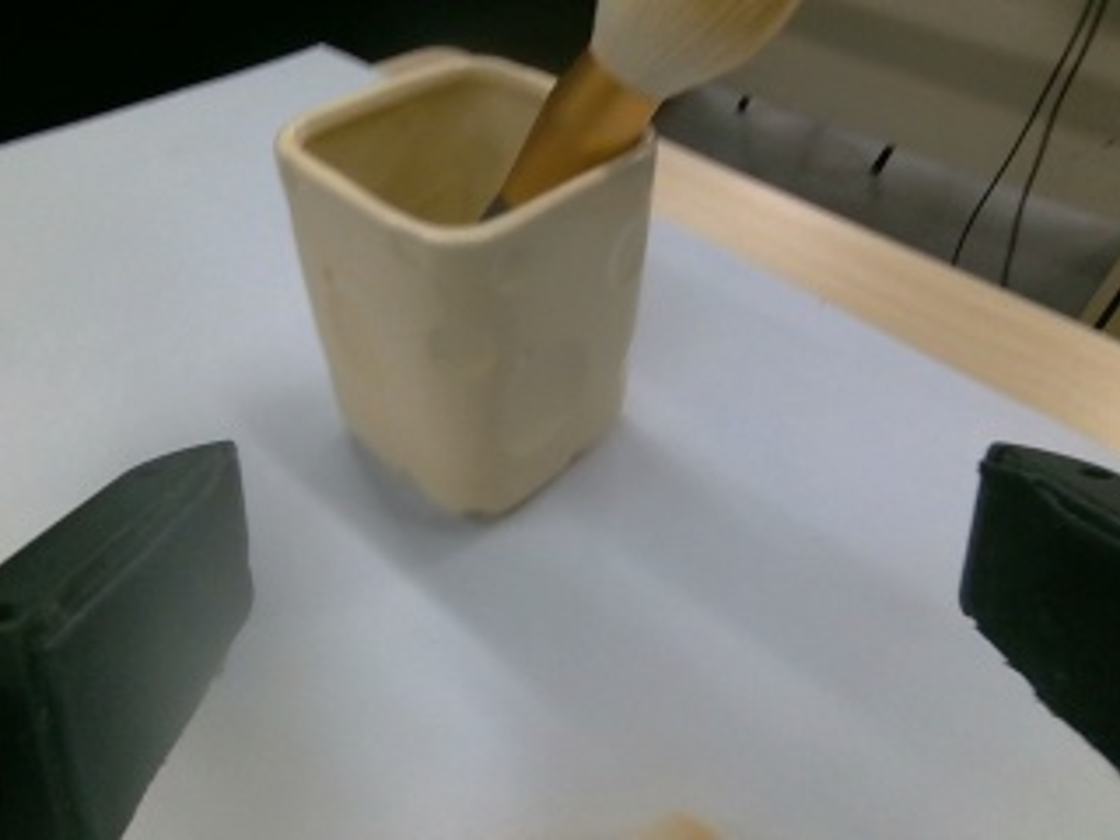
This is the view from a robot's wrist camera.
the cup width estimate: 3.8 inches
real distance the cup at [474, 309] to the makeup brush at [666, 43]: 2.8 inches
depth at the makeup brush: 6.4 inches
